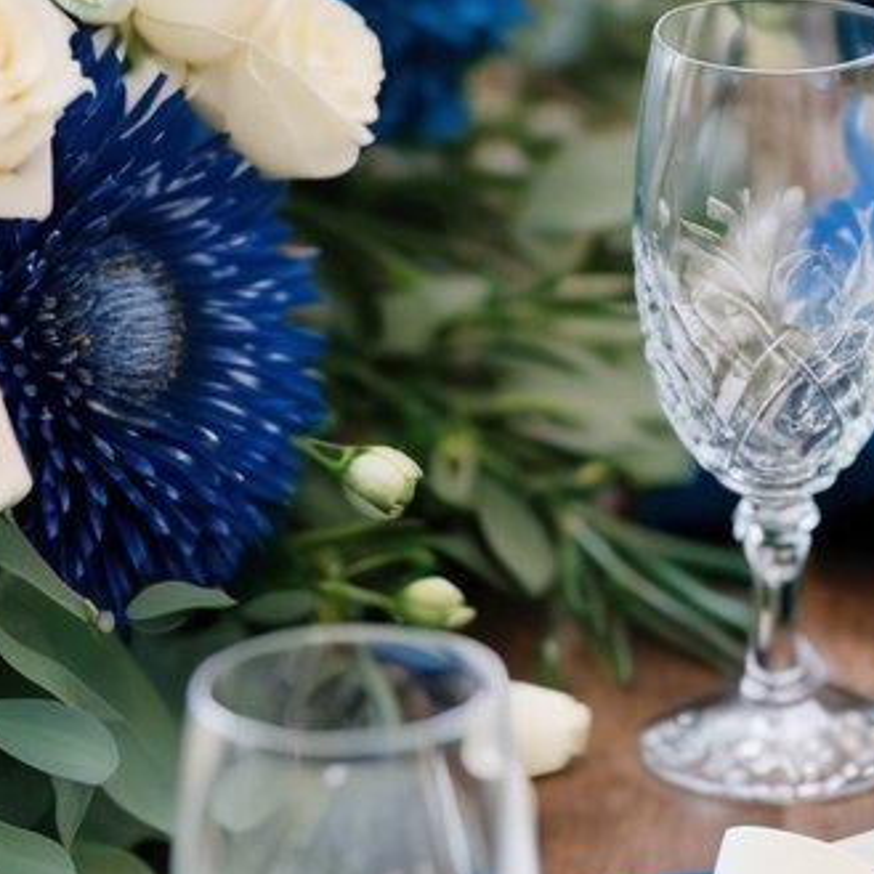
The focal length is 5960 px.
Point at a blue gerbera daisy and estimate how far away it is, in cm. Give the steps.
Pixel: (142, 346)
Opposite edges: (96, 57), (174, 580)
Span in the image = √((174 − 96)² + (580 − 57)²) = 529 px
Real span ≈ 11.3 cm
Distance from the camera = focal length × real span / span in the image = 5960 × 11.3 / 529 = 127.3 cm
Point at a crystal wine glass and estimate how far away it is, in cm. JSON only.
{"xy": [779, 341], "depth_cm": 128.9}
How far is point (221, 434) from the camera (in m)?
1.281
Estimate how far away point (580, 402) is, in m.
1.472
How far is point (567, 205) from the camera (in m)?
1.575
